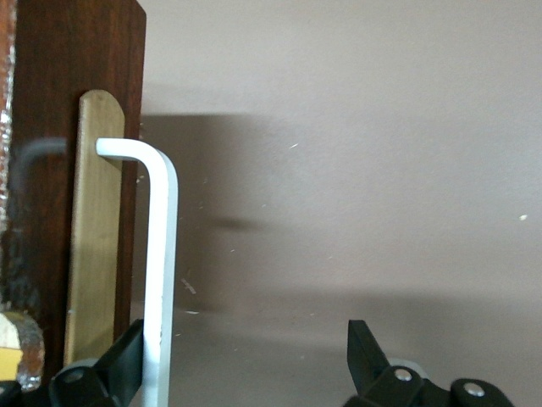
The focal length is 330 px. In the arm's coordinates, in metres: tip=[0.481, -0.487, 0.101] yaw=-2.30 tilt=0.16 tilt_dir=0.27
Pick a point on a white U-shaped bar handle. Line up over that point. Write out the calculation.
White U-shaped bar handle: pixel (117, 148)
Spot straight below the gripper: (278, 281)
Gap right in the picture: about -0.051 m
Gap up in the picture: about 0.089 m
Picture right, in the arm's axes = (cos(yaw), sin(yaw)) = (cos(-2.30), sin(-2.30)) = (-0.666, -0.746)
Picture up, in the arm's axes = (-sin(yaw), cos(yaw)) = (0.746, -0.666)
Move = gap right * picture right + gap up * picture up = -0.051 * (-0.666, -0.746) + 0.089 * (0.746, -0.666) = (0.100, -0.021) m
Target = tip + move = (0.481, -0.487) + (0.100, -0.021) = (0.581, -0.508) m
Distance to move = sqrt(0.100^2 + (-0.021)^2) = 0.102 m
Lined up before moving (within 0.02 m)? 0.102 >= 0.02, so no
